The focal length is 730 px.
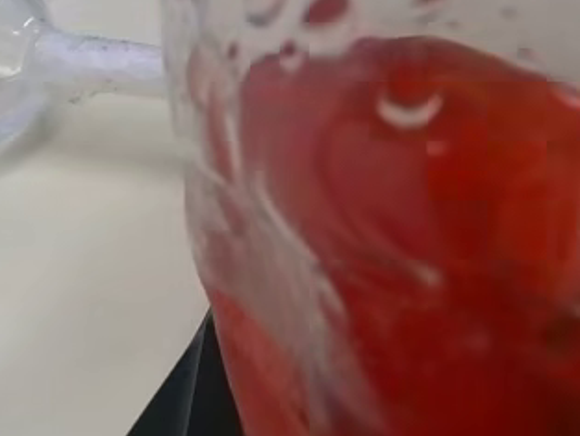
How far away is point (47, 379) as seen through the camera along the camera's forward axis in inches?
6.78

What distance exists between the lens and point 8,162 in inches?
9.36

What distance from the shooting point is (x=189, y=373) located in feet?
0.26

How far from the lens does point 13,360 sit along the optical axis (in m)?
0.18

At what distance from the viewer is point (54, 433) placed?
16.1 centimetres
